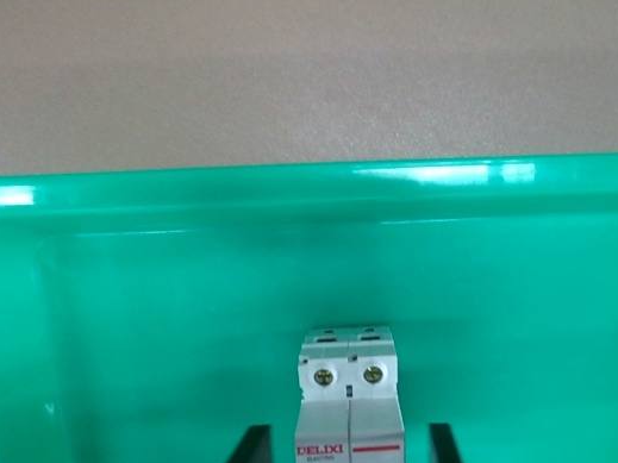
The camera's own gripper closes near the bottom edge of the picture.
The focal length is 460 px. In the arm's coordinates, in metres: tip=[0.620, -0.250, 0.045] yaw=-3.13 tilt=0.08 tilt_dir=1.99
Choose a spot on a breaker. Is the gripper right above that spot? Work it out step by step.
Breaker: at (350, 408)
Where the gripper would land: (348, 445)
Gap right in the picture ≈ 0.001 m
Gap up in the picture ≈ 0.015 m
Picture right, in the arm's axes = (cos(yaw), sin(yaw)) = (cos(-3.13), sin(-3.13)) = (-1.000, -0.012)
Picture up, in the arm's axes = (-sin(yaw), cos(yaw)) = (0.012, -1.000)
Move = gap right × picture right + gap up × picture up = 0.001 × (-1.000, -0.012) + 0.015 × (0.012, -1.000) = (-0.001, -0.015) m
New position = tip + move = (0.620, -0.250) + (-0.001, -0.015) = (0.619, -0.265) m
Distance to move = √((-0.001)² + (-0.015)²) = 0.015 m
Lined up (within 0.02 m)? 0.015 < 0.02, so yes
